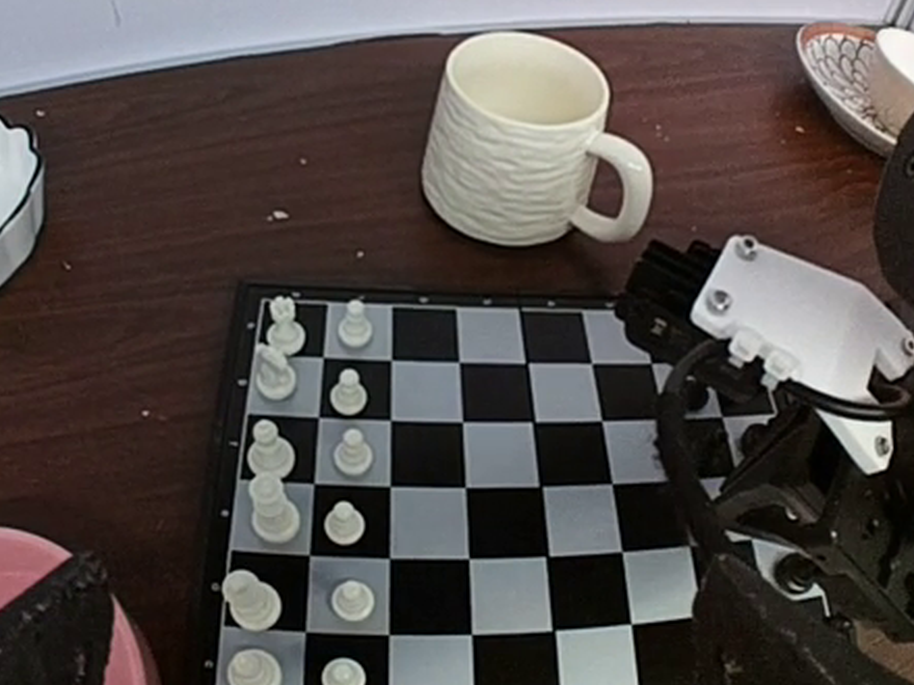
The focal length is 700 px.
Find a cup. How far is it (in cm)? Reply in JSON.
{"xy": [520, 138], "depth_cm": 33.9}
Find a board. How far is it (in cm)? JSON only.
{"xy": [526, 559], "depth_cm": 25.9}
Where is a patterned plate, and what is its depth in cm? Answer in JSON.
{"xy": [834, 50], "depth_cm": 55.4}
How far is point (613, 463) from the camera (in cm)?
28.9
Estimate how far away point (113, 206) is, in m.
0.400
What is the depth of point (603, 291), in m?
0.375
